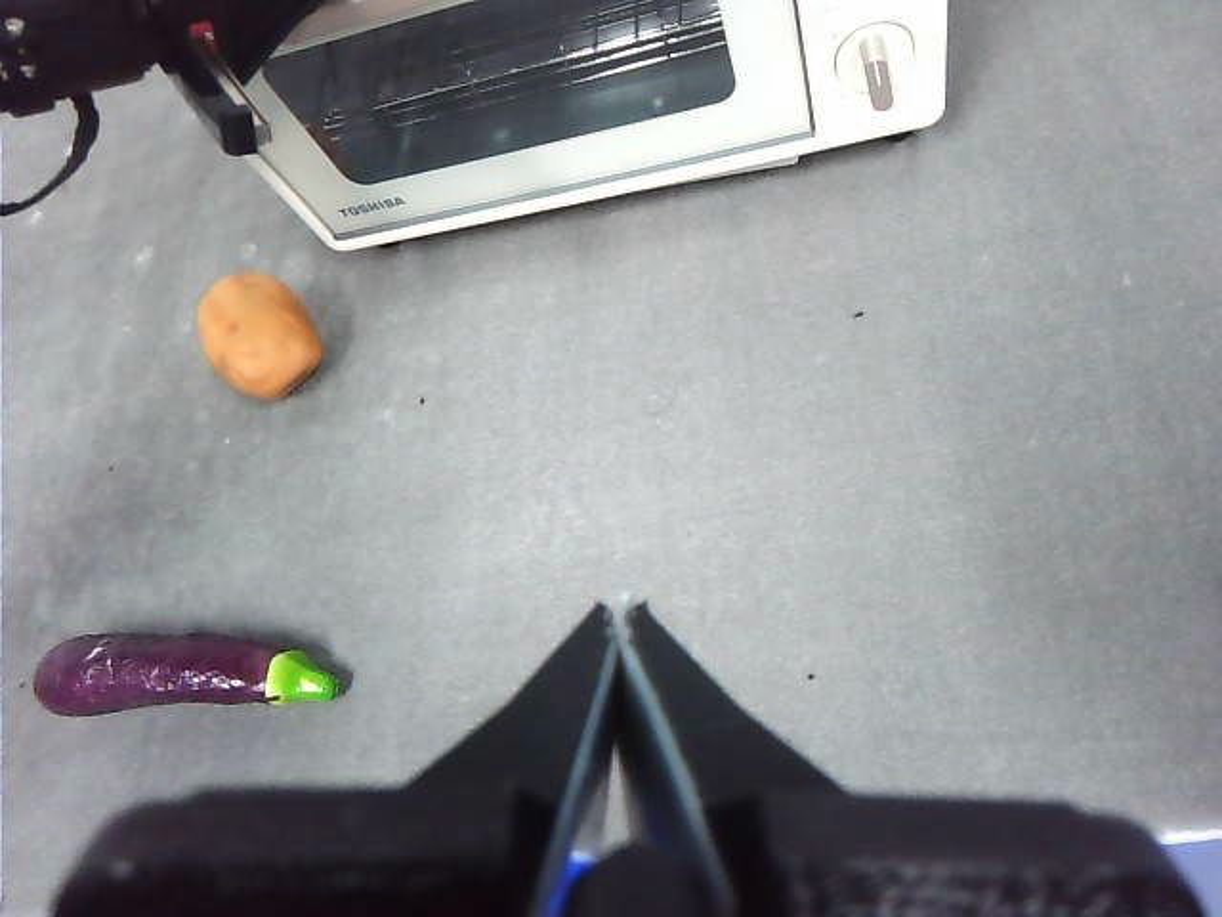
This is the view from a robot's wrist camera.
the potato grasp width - 7.4 cm
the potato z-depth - 48.4 cm
